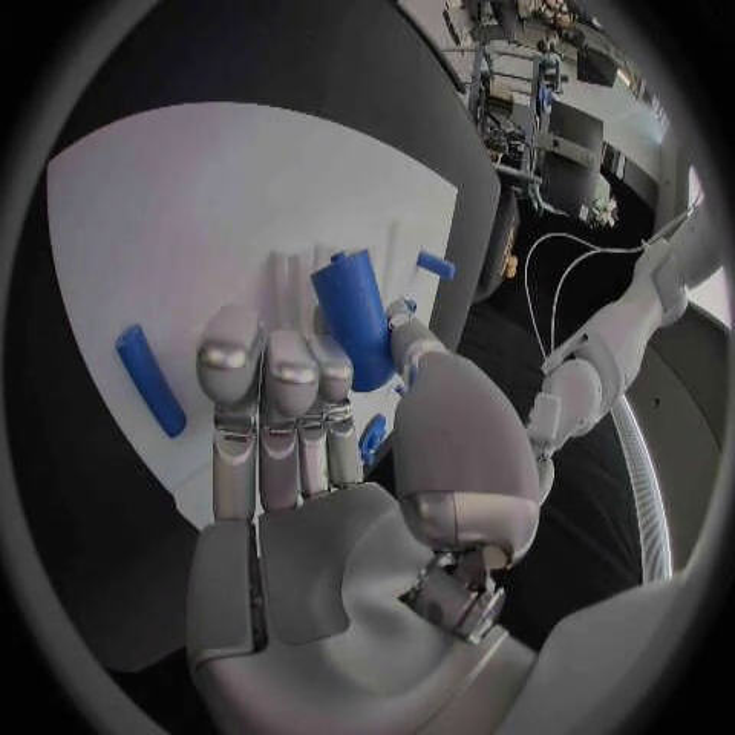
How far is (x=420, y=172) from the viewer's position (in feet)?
0.535

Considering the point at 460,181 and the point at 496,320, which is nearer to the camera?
the point at 460,181

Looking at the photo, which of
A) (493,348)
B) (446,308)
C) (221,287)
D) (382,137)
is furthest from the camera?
(493,348)

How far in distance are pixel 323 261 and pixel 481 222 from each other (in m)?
0.465

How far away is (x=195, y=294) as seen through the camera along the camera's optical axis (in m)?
0.079

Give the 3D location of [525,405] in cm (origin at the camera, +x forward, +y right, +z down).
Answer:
(125.0, 124.3, 23.3)

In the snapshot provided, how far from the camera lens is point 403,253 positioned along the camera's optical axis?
0.191 metres

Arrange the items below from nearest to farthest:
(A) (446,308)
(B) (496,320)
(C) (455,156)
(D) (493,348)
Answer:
(C) (455,156) → (A) (446,308) → (D) (493,348) → (B) (496,320)

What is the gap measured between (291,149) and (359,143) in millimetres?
52

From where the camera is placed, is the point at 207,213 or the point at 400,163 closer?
the point at 207,213

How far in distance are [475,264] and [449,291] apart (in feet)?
0.656

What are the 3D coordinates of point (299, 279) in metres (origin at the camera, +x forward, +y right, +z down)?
(0.123, -0.039, -0.044)

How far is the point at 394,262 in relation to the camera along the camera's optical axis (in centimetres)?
18.7

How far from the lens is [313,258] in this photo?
0.124 metres

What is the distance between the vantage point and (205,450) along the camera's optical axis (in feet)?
0.376

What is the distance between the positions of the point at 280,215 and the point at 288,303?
0.147 feet

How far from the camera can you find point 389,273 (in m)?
0.188

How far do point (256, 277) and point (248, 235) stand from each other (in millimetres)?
20

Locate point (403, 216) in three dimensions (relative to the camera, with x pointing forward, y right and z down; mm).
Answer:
(171, 40, -113)

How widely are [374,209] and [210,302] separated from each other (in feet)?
0.416

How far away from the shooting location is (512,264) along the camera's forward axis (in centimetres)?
170.1

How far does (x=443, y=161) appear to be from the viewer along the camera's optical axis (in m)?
0.187
